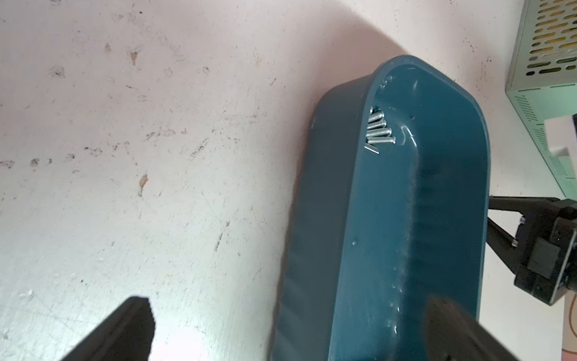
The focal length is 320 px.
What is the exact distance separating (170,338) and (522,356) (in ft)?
1.78

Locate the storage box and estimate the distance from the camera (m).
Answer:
(373, 249), 0.292 m

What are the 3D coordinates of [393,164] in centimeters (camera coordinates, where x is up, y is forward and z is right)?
(1.6, 30.2, 9.7)

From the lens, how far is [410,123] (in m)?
0.30

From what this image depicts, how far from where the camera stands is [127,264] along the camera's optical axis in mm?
174

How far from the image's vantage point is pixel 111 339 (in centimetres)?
8.1

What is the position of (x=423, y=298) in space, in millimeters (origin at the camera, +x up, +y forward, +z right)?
(-97, 312, 122)

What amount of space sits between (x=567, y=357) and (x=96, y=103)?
34.57 inches

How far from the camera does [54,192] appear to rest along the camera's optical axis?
0.15 m

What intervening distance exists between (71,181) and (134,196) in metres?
0.03

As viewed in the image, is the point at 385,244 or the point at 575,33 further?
the point at 575,33

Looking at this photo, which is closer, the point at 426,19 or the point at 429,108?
the point at 429,108

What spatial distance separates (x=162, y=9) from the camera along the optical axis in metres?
0.17

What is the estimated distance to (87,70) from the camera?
0.497 feet

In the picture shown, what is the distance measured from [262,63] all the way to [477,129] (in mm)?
196

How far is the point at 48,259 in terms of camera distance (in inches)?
6.02

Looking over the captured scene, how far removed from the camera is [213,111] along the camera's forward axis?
0.19 metres

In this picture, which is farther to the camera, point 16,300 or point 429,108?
point 429,108
